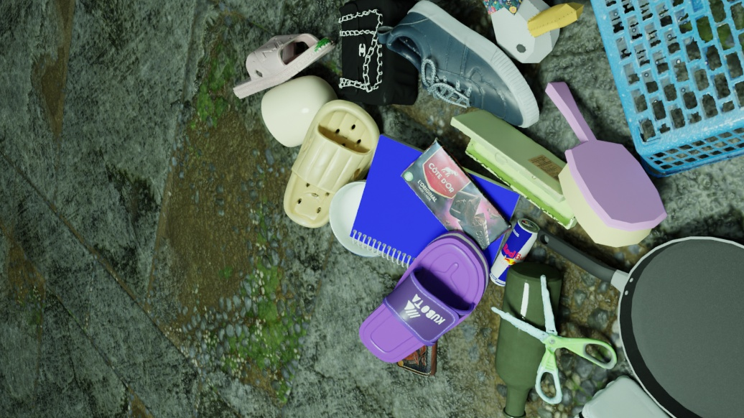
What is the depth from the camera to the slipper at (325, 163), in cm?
102.3
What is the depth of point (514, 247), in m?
0.86
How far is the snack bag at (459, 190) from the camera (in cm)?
88.0
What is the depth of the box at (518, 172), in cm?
83.8
